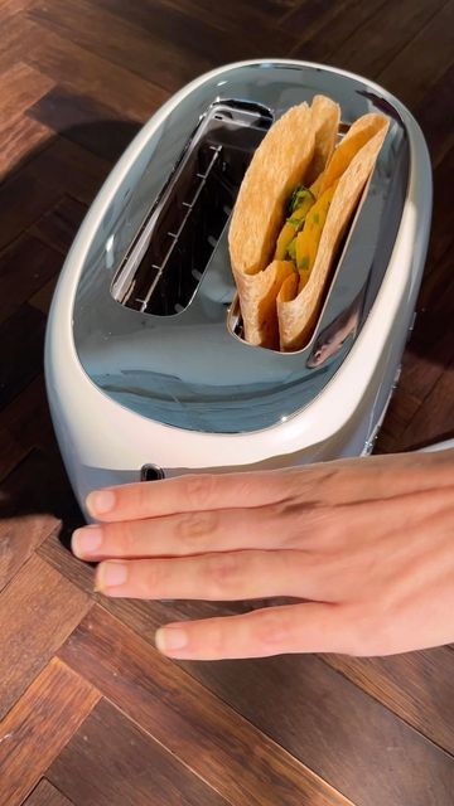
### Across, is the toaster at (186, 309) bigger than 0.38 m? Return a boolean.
false

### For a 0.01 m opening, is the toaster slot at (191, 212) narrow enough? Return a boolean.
false

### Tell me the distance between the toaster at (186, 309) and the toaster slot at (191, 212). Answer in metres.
about 0.078 m

